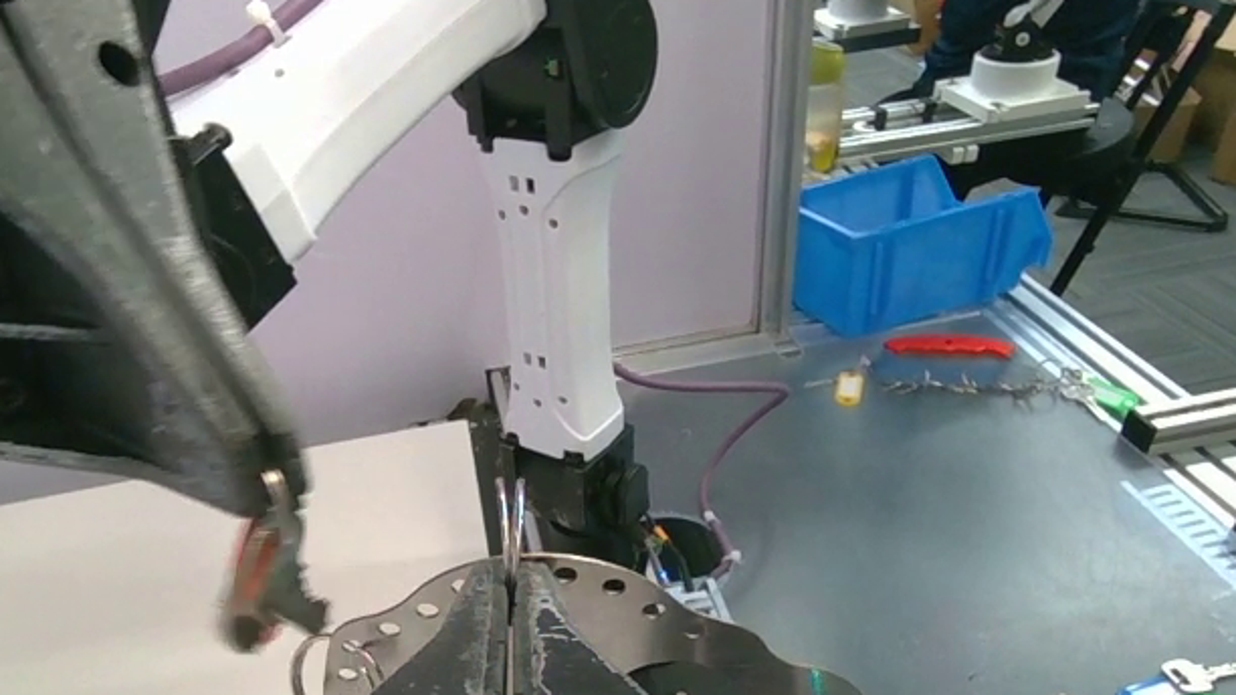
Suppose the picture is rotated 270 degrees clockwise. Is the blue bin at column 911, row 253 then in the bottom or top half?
top
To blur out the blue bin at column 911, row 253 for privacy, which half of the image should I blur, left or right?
right
